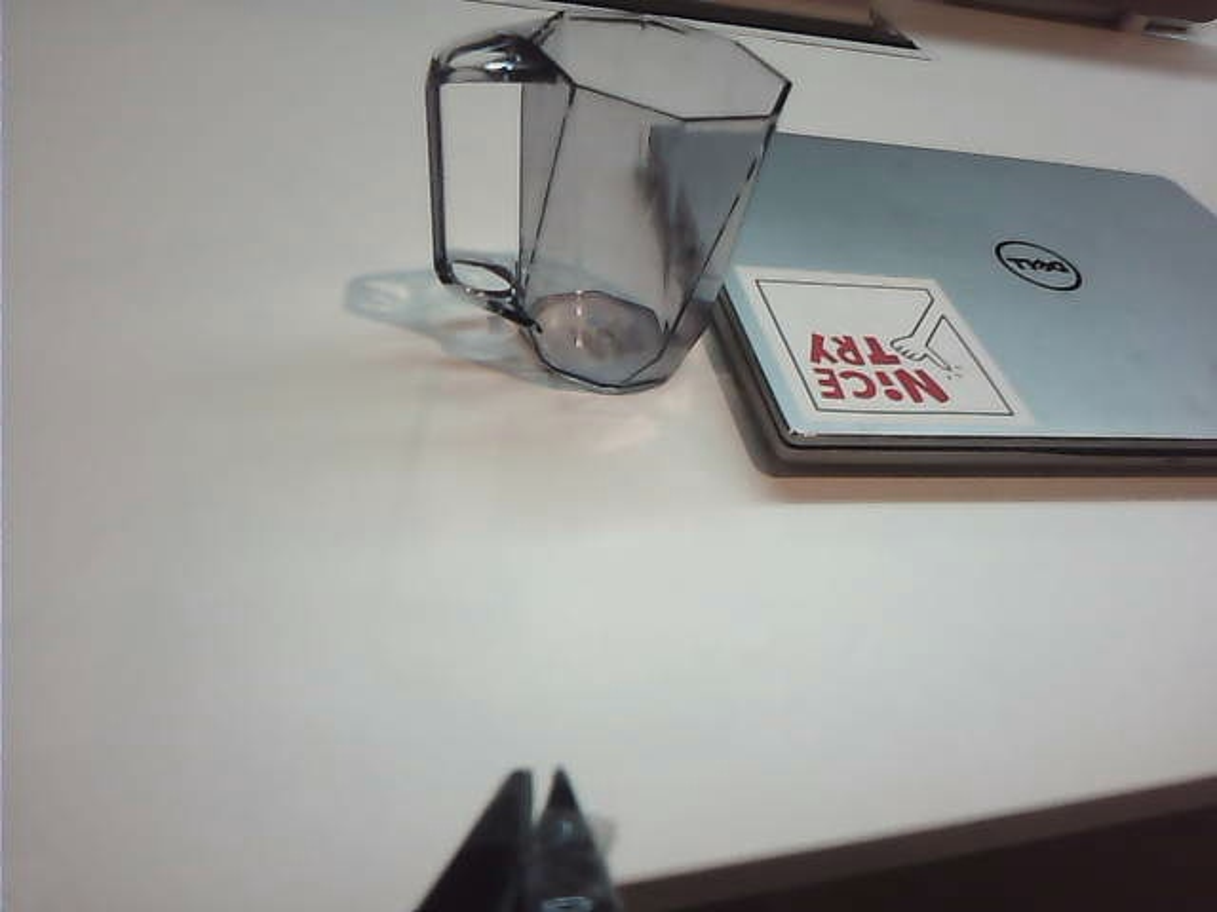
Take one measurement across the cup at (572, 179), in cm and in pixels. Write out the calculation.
Physical size ≈ 9.9 cm
Endpoints: (427, 125), (729, 238)
Size in the image = √((729 - 427)² + (238 - 125)²) = 322 px
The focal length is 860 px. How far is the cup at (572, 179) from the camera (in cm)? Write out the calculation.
Distance from the camera = focal length · physical size / size in the image = 860 · 9.9 / 322 = 26.4 cm
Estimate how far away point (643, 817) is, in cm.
19.9
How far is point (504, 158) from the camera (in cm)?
41.4
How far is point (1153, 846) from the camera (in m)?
0.221
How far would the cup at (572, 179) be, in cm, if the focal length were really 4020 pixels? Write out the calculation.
Distance from the camera = focal length · physical size / size in the image = 4020 · 9.9 / 322 = 123.6 cm
